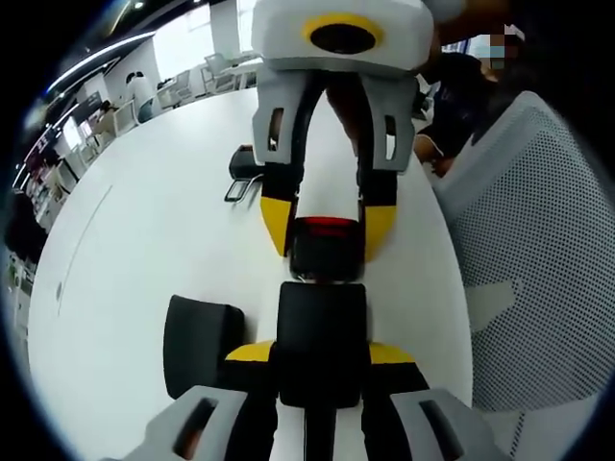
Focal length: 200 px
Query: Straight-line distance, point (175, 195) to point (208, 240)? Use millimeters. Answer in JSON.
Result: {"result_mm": 97}
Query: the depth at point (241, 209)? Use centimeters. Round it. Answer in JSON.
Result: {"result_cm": 18}
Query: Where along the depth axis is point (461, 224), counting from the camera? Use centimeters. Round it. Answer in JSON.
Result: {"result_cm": 20}
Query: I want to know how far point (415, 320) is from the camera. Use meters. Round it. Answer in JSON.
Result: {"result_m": 0.13}
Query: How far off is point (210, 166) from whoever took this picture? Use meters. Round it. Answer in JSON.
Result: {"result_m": 0.22}
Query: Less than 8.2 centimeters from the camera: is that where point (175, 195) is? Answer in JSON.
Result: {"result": false}
